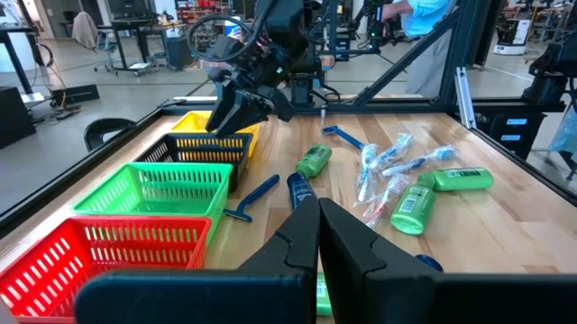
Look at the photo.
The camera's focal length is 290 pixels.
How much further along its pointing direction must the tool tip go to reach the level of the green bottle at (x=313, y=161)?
345 mm

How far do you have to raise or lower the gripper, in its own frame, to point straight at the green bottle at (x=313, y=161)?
99 mm down

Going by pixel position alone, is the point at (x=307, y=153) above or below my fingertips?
above

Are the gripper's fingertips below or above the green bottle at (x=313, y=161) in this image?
below

